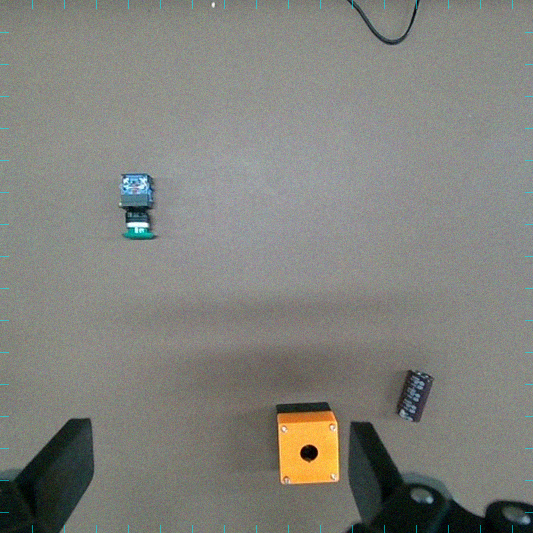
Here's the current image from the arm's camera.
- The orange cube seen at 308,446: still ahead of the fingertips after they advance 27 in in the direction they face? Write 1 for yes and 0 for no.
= 0
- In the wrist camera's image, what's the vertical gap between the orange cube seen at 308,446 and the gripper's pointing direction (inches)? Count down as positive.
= +7.9
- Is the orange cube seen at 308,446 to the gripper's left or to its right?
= right
